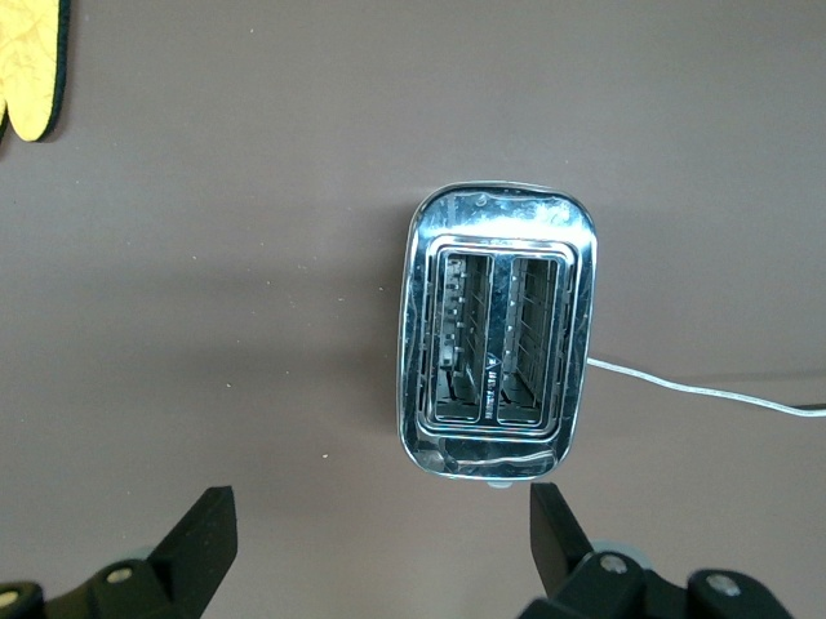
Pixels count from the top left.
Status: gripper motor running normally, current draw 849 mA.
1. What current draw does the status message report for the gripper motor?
849 mA
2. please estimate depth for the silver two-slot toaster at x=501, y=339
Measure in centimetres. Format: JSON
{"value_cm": 41.0}
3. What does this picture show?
A shiny metal toaster with a pale cord sits on a plain grey-brown surface, with black gripper fingers at the bottom and part of a yellow, dark-edged item in the top left corner.
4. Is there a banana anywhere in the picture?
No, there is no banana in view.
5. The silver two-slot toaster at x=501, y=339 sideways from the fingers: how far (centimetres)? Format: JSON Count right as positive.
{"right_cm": 8.3}
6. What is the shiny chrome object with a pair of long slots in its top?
A toaster
